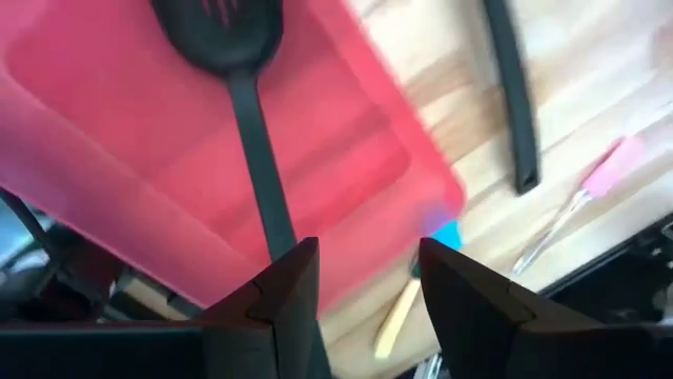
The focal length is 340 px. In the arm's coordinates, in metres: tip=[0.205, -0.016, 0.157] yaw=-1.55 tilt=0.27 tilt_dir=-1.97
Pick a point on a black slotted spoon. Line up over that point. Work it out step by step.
Black slotted spoon: at (223, 32)
Going straight down, the gripper lands at: (299, 123)
Offset right in the picture ≈ -0.044 m
Offset up in the picture ≈ 0.062 m
Picture right, in the arm's axes = (cos(yaw), sin(yaw)) = (cos(-1.55), sin(-1.55)) = (0.021, -1.000)
Picture up, in the arm's axes = (-sin(yaw), cos(yaw)) = (1.000, 0.021)
Move = offset right × picture right + offset up × picture up = -0.044 × (0.021, -1.000) + 0.062 × (1.000, 0.021) = (0.061, 0.045) m
New position = tip + move = (0.205, -0.016) + (0.061, 0.045) = (0.266, 0.029) m
Length of the move = √(0.061² + 0.045²) = 0.076 m
Already lined up (within 0.02 m)? 0.076 ≥ 0.02, so no
